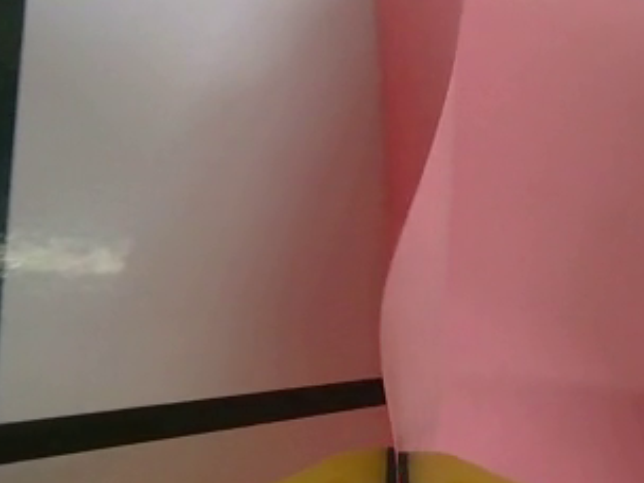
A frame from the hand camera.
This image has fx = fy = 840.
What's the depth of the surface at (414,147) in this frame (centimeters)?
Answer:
11.6
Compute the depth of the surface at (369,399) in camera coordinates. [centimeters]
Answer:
12.0
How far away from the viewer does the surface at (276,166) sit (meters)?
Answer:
0.106
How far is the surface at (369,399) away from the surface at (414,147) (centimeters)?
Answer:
3.6
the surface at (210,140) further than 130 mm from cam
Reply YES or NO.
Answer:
NO
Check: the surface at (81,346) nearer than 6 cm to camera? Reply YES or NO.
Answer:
NO
